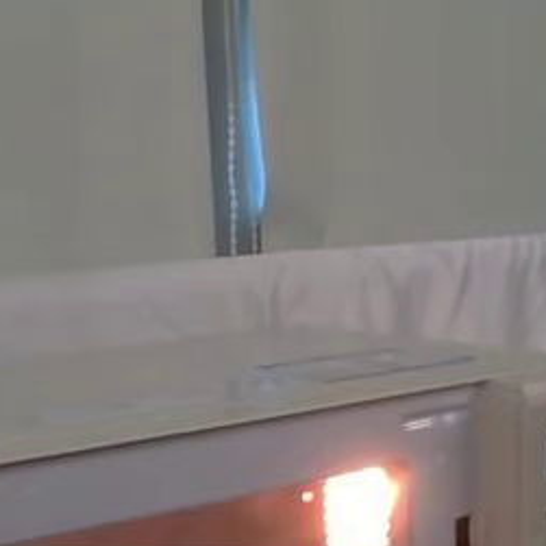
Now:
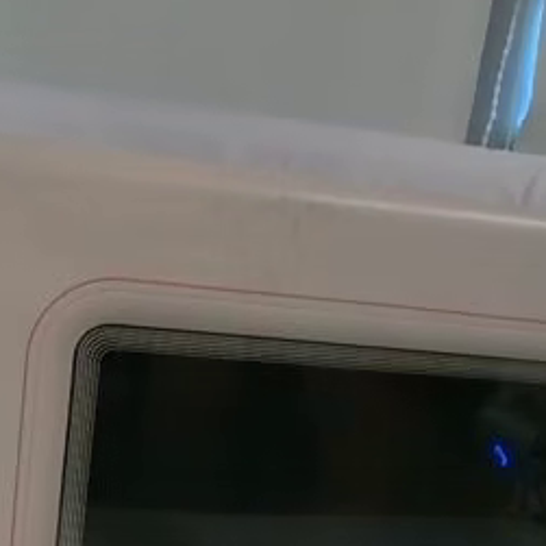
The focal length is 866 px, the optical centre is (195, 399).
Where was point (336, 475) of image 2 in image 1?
out of view
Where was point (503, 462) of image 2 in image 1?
out of view
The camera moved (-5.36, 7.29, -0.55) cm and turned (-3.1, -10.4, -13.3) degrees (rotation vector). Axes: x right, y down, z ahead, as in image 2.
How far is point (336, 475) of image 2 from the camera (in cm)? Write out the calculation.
In image 1: out of view, so can't triangulate
Depth by eye ≈ 31.8 cm
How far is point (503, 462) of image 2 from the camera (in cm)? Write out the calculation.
In image 1: out of view, so can't triangulate
Depth by eye ≈ 33.5 cm
